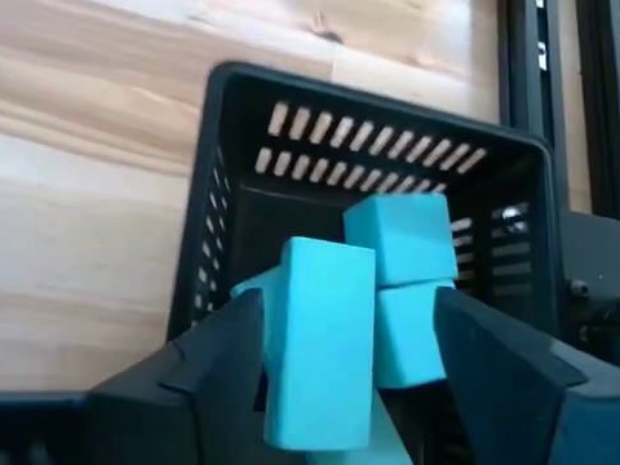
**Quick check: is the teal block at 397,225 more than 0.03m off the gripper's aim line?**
No.

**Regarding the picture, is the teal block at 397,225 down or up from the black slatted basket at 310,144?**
Down.

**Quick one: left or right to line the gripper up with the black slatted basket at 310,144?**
Left.

